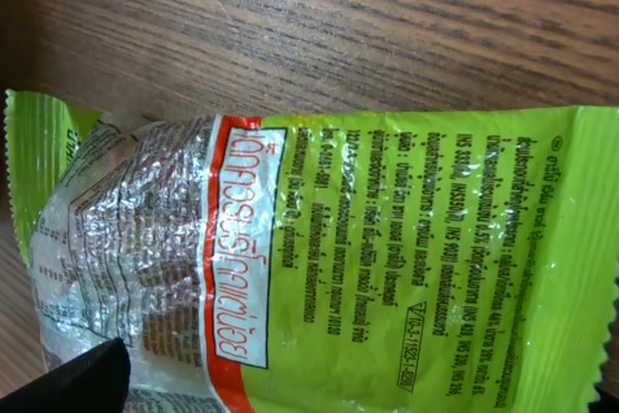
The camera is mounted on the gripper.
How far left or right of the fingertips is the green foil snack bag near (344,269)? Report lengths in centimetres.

0.5 to the right

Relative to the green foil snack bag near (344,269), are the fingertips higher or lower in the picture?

lower

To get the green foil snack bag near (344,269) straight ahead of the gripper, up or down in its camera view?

up

